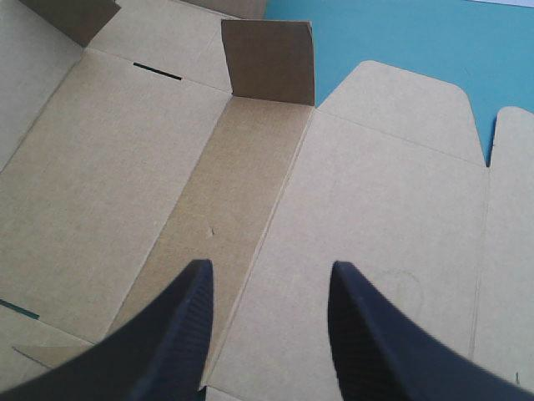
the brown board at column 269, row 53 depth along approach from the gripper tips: 33.9 cm
